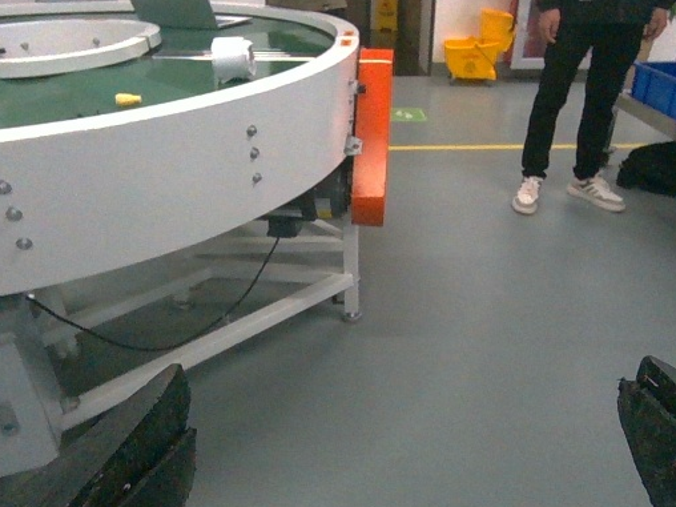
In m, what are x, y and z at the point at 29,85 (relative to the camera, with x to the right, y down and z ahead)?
(-0.635, -0.347, 1.134)

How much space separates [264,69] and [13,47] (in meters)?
0.901

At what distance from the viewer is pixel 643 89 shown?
2427mm

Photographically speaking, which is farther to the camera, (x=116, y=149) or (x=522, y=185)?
(x=522, y=185)

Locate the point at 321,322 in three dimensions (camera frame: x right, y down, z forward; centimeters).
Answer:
(-5.2, 22.3, 172.8)

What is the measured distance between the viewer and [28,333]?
1.045 m

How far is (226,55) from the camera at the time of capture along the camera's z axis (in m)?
1.104

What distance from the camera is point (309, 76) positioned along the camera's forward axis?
40.45 inches

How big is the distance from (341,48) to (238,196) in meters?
0.503

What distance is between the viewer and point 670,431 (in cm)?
8.3

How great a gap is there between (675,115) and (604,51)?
1.461 feet

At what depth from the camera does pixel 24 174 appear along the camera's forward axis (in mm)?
758

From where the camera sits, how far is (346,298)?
66.48 inches

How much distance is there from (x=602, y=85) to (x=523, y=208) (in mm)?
602

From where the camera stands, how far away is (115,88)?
110.3 centimetres

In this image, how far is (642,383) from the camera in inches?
4.12

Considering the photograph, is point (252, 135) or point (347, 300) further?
point (347, 300)

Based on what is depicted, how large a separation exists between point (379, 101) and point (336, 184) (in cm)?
22.8

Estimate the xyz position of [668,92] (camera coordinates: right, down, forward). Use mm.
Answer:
(1437, -703, 2242)

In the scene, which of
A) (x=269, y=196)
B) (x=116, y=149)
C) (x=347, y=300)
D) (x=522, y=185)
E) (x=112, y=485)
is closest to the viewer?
(x=112, y=485)

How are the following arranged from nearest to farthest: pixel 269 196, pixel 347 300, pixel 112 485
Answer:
pixel 112 485 < pixel 269 196 < pixel 347 300

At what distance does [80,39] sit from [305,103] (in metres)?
1.060

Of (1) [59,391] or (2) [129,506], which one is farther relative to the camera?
(1) [59,391]
